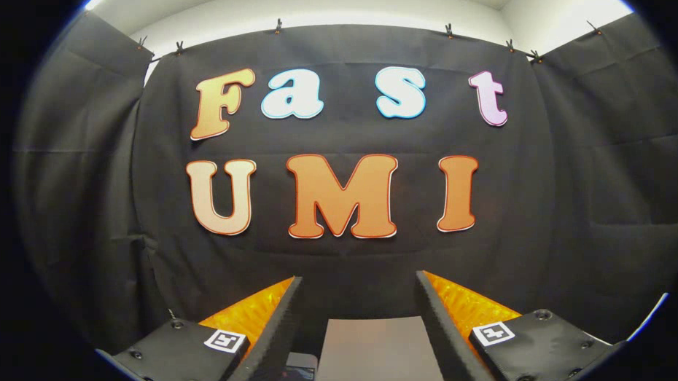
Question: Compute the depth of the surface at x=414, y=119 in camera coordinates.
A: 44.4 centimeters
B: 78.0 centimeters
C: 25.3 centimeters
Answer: B

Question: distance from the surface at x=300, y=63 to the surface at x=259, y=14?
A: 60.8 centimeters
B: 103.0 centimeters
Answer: A

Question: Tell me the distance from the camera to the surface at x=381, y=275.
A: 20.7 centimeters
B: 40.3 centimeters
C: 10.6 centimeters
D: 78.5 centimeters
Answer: D

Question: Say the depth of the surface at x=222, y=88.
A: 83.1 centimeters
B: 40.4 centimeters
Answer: A

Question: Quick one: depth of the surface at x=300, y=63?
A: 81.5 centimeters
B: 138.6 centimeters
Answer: A

